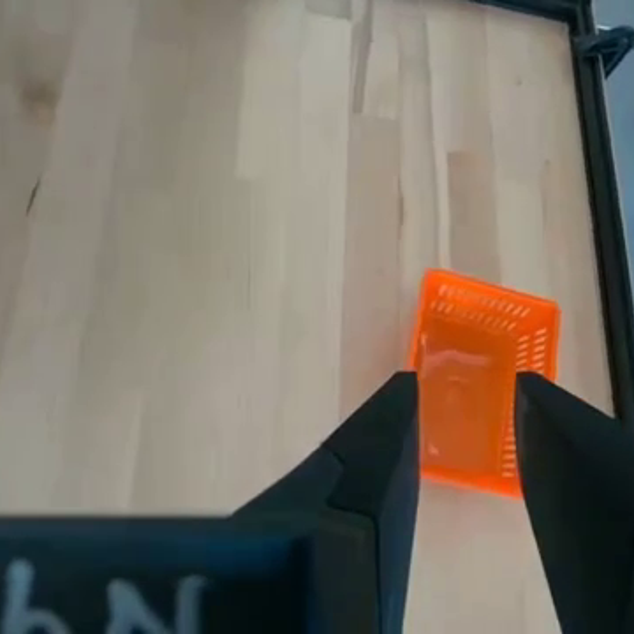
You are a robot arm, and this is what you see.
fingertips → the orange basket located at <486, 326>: 37.7 centimetres
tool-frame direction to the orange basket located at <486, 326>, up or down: down
